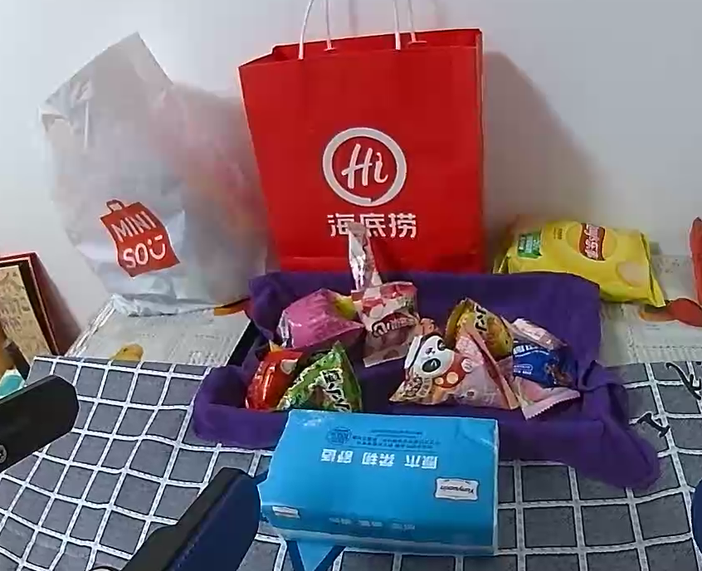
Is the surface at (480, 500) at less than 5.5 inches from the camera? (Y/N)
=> N
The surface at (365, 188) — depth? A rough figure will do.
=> Looks like 20 inches.
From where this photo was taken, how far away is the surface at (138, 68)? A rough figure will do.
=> I'd estimate 18 inches.
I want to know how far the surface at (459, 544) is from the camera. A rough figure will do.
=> Approximately 12 inches.
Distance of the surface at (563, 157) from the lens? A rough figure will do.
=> Its depth is about 22 inches.
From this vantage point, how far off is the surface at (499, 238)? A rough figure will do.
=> Maybe 24 inches.
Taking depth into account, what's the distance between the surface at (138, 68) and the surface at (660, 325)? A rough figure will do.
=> I'd say 24 inches.
